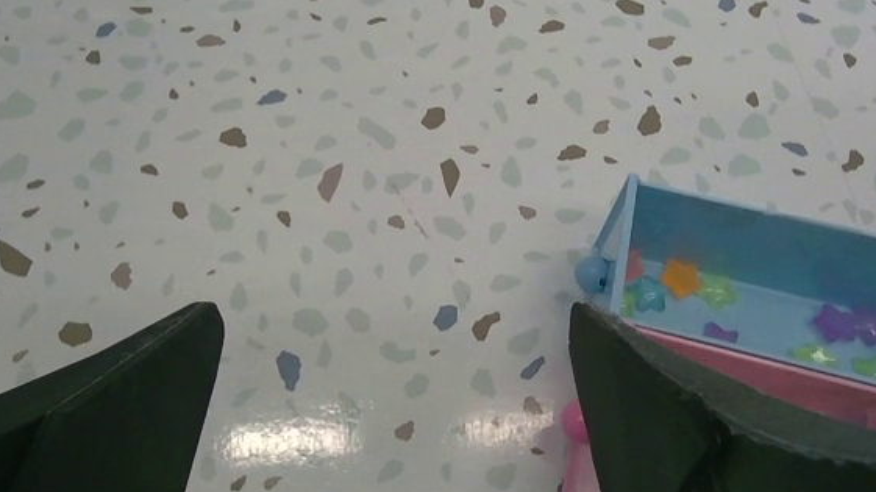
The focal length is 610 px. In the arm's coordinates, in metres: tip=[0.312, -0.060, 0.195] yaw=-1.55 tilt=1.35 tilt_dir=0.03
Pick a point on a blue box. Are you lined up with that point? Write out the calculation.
Blue box: at (789, 285)
Spot straight below the gripper: (420, 440)
Error right in the picture ≈ 0.202 m
Error up in the picture ≈ 0.077 m
Picture right, in the arm's axes = (cos(yaw), sin(yaw)) = (cos(-1.55), sin(-1.55)) = (0.021, -1.000)
Picture up, in the arm's axes = (-sin(yaw), cos(yaw)) = (1.000, 0.021)
Move = error right · picture right + error up · picture up = 0.202 · (0.021, -1.000) + 0.077 · (1.000, 0.021) = (0.081, -0.200) m
Target = tip + move = (0.312, -0.060) + (0.081, -0.200) = (0.393, -0.260) m
Distance to move = √(0.081² + (-0.200)²) = 0.216 m
Lined up (within 0.02 m)? 0.216 ≥ 0.02, so no
